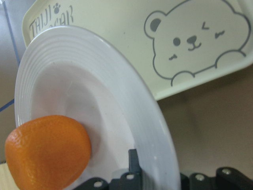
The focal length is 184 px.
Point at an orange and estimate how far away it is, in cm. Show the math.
Pixel: (45, 152)
Endpoints: (5, 152), (90, 152)
Span in the image = 90 - 5 = 85 px
Actual span: about 7.4 cm
Depth = focal length * actual span / span in the image = 184 * 7.4 / 85 = 16.0 cm
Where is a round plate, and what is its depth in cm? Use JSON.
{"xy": [99, 75], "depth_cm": 13.0}
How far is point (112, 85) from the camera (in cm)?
12.0
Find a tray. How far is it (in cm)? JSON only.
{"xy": [130, 36], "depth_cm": 26.6}
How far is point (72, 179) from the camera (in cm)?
16.6
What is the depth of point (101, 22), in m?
0.292
